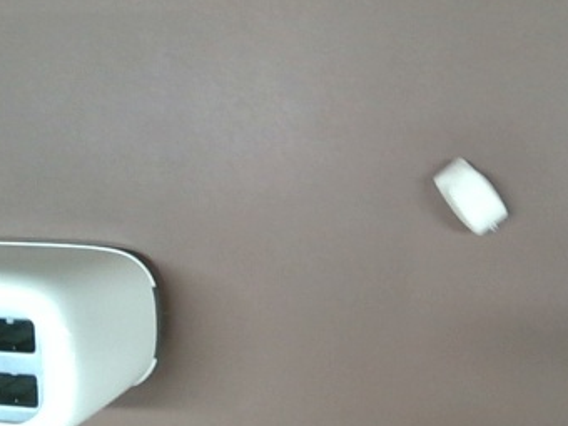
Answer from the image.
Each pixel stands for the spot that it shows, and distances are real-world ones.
From point (34, 271) to point (29, 216) it is 5 inches.
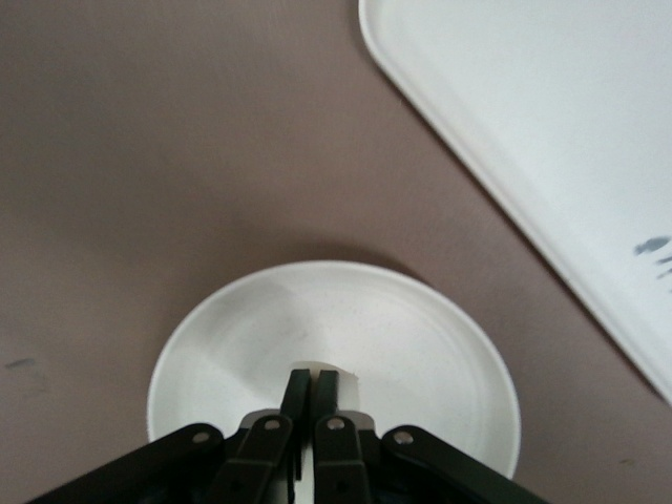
From point (240, 144) to point (137, 434) it is 7 inches.
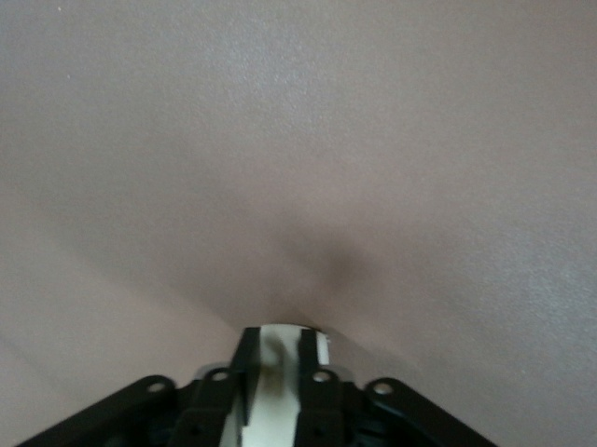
From point (361, 120) to point (367, 372) it is 4 inches.
